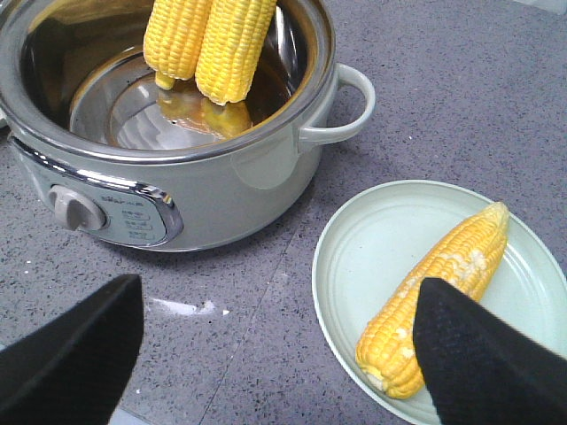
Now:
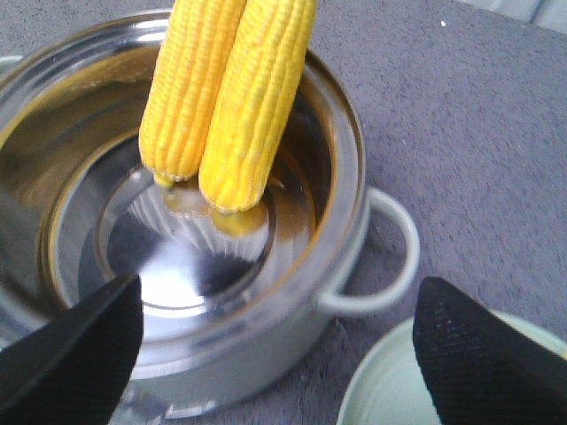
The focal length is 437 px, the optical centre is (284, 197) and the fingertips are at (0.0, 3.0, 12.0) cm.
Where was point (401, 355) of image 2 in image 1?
[365, 215]
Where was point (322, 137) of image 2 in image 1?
[299, 35]
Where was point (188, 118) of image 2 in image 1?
[188, 20]
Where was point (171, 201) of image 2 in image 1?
[169, 104]
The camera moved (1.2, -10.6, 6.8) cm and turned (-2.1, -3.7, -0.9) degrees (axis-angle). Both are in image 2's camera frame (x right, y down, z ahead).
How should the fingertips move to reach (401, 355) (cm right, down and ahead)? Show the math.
In image 1: (365, 215)
Lens distortion: small
Without the rotation = (365, 215) rotated by (2.1, 3.7, 0.9) degrees = (394, 201)
Disparity in y = 201 - 355 = -154 px
Pixels from centre = 201 - 197 = 4 px
Depth = (focal length * move down - pixels from centre * move ahead) / disparity = (437 * (-10.6) - 4 * 6.8) / (-154) = (-4632.2 - 27.2) / (-154) = -4659.4 / (-154) = 30.3 cm
Right of the camera = (x - centre x) * depth / focal length = (401 - 284) * 30.3 / 437 = 8.1 cm
Down from the camera = (y - centre y) * depth / focal length = (355 - 197) * 30.3 / 437 = 11.0 cm
Offset = (right, down, depth) - fingertips = (8.1, 11.0, 30.3) - (0.0, 3.0, 12.0) = (8.1, 8.0, 18.3) cm
Between the fingers? no
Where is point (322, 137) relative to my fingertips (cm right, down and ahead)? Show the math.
In image 1: (299, 35)
Lens distortion: small
Without the rotation = (299, 35) rotated by (2.1, 3.7, 0.9) degrees = (331, 16)
Disparity in y = 16 - 137 = -121 px
Pixels from centre = 16 - 197 = -181 px
Depth = (focal length * move down - pixels from centre * move ahead) / disparity = (437 * (-10.6) - (-181) * 6.8) / (-121) = (-4632.2 - (-1230.8)) / (-121) = -3401.4 / (-121) = 28.1 cm
Right of the camera = (x - centre x) * depth / focal length = (322 - 284) * 28.1 / 437 = 2.4 cm
Down from the camera = (y - centre y) * depth / focal length = (137 - 197) * 28.1 / 437 = -3.9 cm
Offset = (right, down, depth) - fingertips = (2.4, -3.9, 28.1) - (0.0, 3.0, 12.0) = (2.4, -6.9, 16.1) cm
Between the fingers? no
